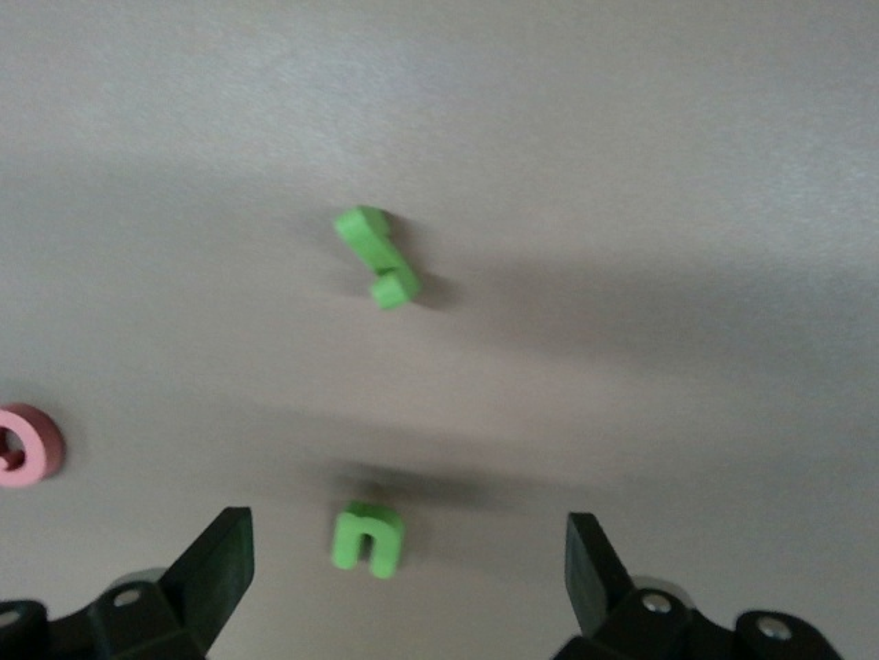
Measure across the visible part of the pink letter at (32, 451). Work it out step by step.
Physical span ≈ 3.0 cm
Opposite edges: (32, 407), (32, 483)
Span in the image = 483 - 407 = 76 px
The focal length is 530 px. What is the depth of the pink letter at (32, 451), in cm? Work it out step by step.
Depth = focal length · physical span / span in the image = 530 · 3.0 / 76 = 20.9 cm
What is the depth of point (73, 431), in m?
0.201
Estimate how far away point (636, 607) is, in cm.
10.3
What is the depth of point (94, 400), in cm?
19.7
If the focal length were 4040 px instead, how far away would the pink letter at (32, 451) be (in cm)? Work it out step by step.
Depth = focal length · physical span / span in the image = 4040 · 3.0 / 76 = 159.5 cm
